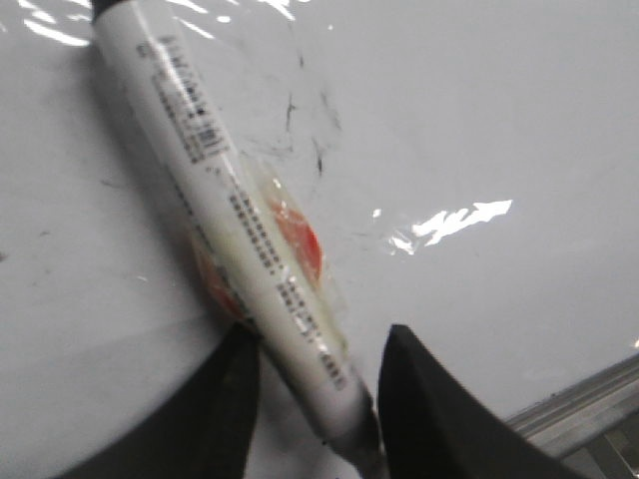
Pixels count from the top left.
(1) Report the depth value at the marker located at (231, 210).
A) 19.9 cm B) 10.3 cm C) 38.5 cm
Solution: B
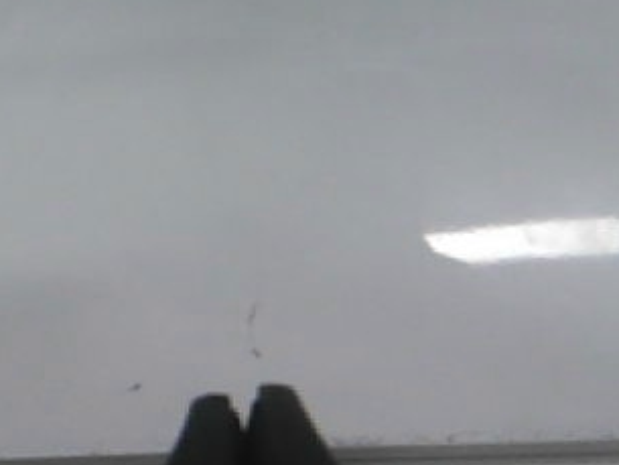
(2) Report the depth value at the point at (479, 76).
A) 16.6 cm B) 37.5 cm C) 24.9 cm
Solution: A
